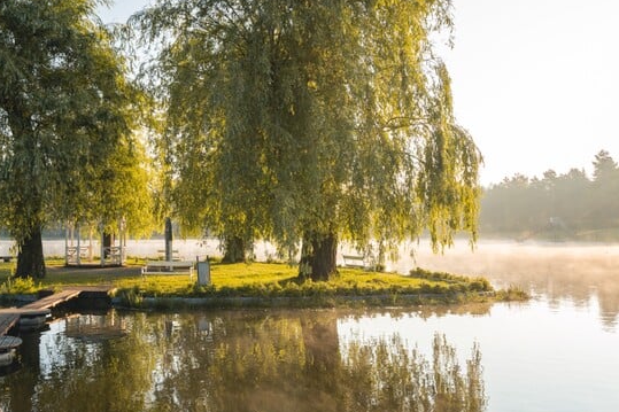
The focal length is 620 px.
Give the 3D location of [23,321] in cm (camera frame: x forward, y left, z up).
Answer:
(1614, 803, -330)

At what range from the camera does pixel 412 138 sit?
22018 mm

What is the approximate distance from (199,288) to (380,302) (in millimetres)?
6166

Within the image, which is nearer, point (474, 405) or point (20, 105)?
point (474, 405)

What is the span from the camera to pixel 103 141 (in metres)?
20.4

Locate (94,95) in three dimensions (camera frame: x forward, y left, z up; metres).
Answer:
(20.73, 7.54, 3.93)

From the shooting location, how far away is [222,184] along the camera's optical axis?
19.9 metres

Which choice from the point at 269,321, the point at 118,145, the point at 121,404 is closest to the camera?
the point at 121,404

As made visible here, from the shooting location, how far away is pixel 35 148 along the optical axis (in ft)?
61.7

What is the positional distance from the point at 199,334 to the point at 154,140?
9.12 m

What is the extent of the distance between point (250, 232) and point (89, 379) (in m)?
11.4

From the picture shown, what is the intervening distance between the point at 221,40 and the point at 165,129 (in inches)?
144

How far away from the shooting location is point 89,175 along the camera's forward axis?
20.2 metres

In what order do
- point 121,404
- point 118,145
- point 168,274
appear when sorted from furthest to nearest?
point 168,274, point 118,145, point 121,404

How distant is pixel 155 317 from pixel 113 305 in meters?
2.97

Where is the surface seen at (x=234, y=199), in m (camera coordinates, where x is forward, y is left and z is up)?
(19.99, 2.47, 0.23)

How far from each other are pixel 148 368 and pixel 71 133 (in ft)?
36.1

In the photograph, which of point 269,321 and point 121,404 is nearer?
point 121,404

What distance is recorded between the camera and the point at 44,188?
61.2ft

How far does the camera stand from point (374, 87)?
2057cm

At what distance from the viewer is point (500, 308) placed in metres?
22.2

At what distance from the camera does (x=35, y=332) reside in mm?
15704

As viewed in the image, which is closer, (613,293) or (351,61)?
(351,61)
